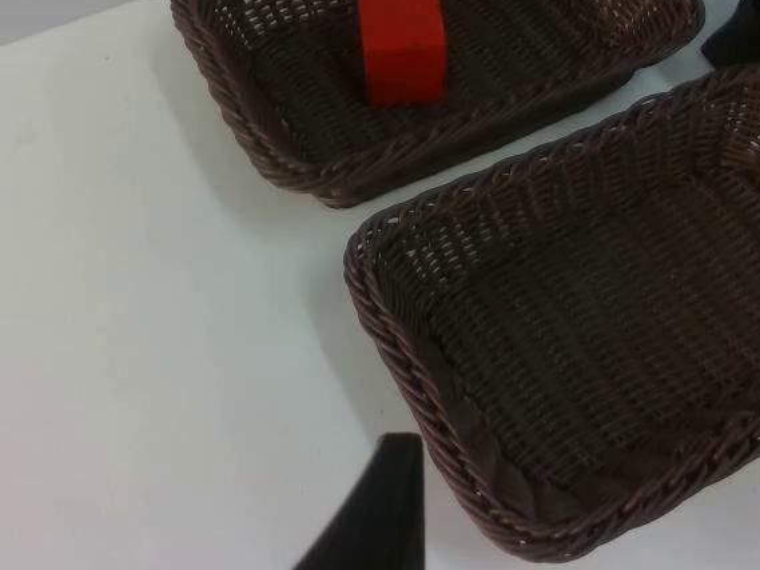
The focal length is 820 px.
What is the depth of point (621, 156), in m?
0.472
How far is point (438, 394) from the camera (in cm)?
38.0
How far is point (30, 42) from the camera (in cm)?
57.1
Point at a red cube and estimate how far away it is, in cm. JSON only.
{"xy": [405, 48], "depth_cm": 48.2}
